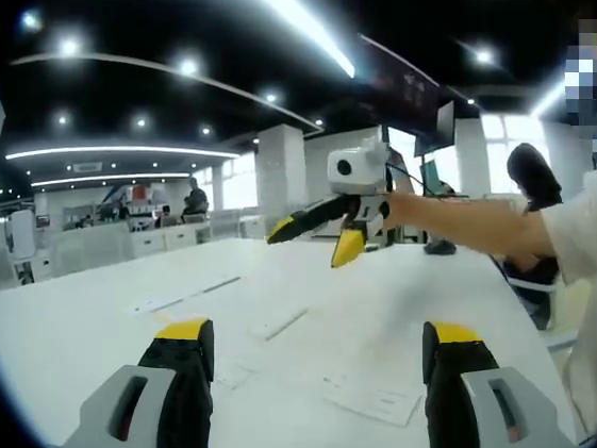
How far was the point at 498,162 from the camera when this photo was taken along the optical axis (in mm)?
3204

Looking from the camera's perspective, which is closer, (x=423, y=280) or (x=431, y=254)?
(x=423, y=280)

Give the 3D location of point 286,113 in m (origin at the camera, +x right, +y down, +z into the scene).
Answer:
(-0.257, -2.141, 4.020)

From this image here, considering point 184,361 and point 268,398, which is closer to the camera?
point 184,361

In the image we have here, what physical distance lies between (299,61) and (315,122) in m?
2.10

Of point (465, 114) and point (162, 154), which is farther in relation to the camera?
point (162, 154)

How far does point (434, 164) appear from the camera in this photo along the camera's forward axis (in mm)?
1458

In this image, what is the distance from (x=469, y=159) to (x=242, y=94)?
4.58 m

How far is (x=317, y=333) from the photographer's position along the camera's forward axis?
10.79 inches

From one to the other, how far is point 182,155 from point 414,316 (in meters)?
6.30

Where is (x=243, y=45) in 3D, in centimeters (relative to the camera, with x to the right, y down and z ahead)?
(-72.3, -216.4, 205.0)

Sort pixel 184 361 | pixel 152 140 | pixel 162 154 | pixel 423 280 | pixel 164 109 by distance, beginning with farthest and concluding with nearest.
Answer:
pixel 162 154 > pixel 152 140 > pixel 164 109 > pixel 423 280 > pixel 184 361

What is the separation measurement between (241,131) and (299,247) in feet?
14.78

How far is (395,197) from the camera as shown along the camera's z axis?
34.9 cm

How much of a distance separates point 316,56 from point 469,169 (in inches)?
146.76

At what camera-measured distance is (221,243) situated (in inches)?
46.50

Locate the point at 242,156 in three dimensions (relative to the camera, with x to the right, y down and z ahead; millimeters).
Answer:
(-1524, -1788, 5754)

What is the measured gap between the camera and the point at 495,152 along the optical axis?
127.37 inches

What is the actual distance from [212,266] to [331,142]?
16.680ft

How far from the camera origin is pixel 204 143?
486.0 cm

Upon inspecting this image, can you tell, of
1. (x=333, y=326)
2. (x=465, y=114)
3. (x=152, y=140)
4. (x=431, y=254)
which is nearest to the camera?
(x=333, y=326)

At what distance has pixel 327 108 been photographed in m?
3.92

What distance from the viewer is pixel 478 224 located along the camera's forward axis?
25.8 centimetres
